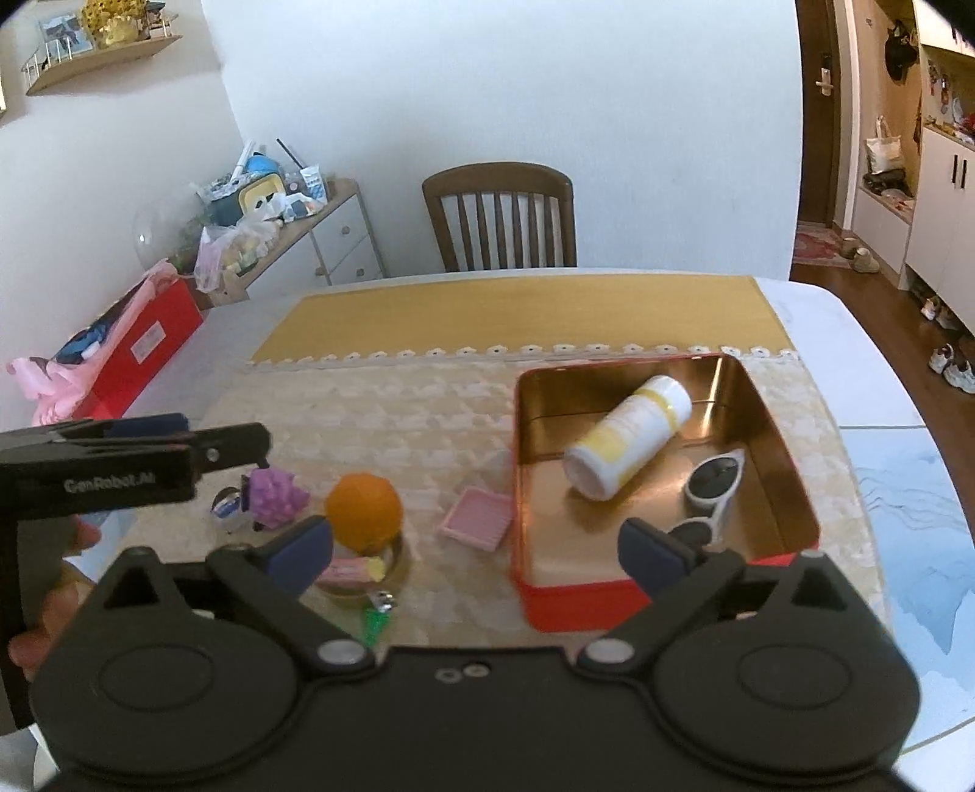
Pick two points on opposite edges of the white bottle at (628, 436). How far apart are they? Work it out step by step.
True span ~ 4.4 cm
Edge pixels: (608, 413), (648, 460)
Apparent span = sqrt((648 - 608)**2 + (460 - 413)**2) = 62 px
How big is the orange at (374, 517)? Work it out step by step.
True span ~ 5.1 cm
Edge pixels: (331, 492), (398, 532)
Apparent span = sqrt((398 - 331)**2 + (532 - 492)**2) = 78 px
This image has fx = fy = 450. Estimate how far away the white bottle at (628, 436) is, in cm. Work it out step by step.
Distance from the camera = focal length * true span / apparent span = 450 * 4.4 / 62 = 31.9 cm
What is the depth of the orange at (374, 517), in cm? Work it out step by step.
Distance from the camera = focal length * true span / apparent span = 450 * 5.1 / 78 = 29.4 cm
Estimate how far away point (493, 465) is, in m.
0.368
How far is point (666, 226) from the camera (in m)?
1.114
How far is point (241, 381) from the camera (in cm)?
54.4
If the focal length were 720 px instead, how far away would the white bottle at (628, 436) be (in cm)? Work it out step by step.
Distance from the camera = focal length * true span / apparent span = 720 * 4.4 / 62 = 51.1 cm
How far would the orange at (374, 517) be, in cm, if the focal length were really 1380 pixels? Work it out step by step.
Distance from the camera = focal length * true span / apparent span = 1380 * 5.1 / 78 = 90.2 cm
